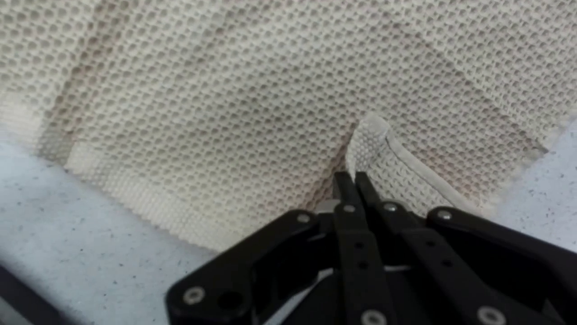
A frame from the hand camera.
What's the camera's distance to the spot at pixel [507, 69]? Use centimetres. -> 17.2
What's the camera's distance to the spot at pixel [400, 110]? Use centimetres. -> 17.4
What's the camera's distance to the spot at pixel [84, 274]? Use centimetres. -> 19.2
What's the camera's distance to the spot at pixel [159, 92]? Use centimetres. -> 15.7
